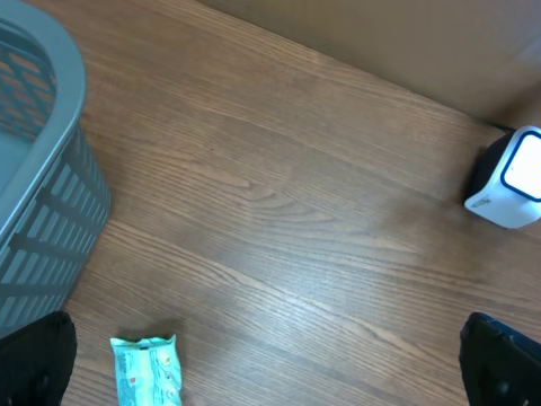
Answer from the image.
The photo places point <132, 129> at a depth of 517 mm.
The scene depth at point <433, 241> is 537 mm.
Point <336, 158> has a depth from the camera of 552 mm.
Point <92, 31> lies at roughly 553 mm from the camera.
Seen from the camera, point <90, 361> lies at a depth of 428 mm.
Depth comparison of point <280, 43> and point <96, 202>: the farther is point <280, 43>.
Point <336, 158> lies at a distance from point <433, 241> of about 187 mm.
